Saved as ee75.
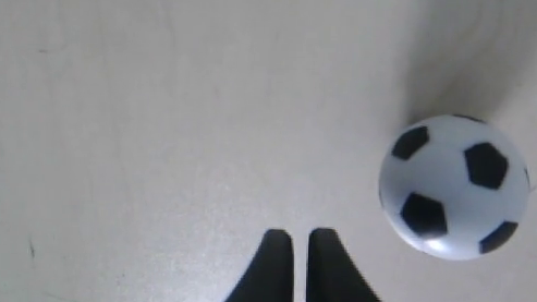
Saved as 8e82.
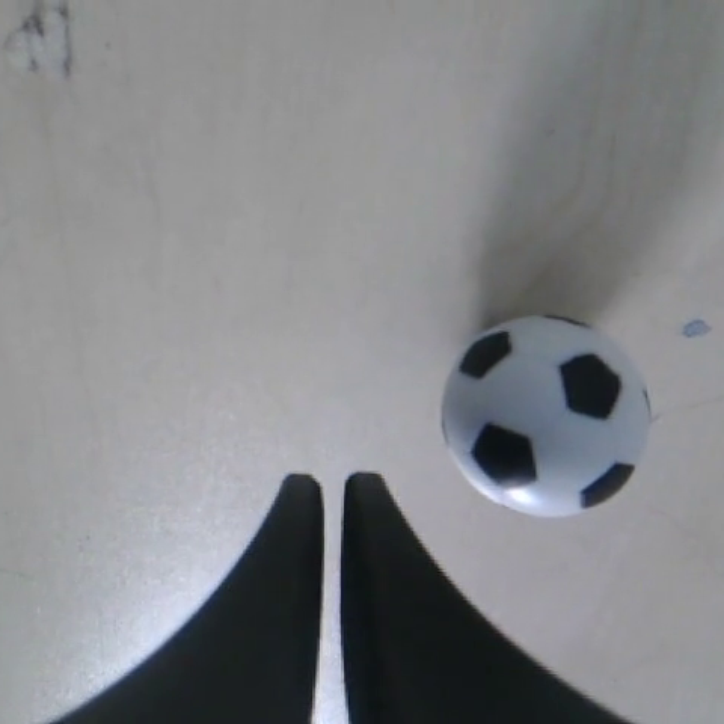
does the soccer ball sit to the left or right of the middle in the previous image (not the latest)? right
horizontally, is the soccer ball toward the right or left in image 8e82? right
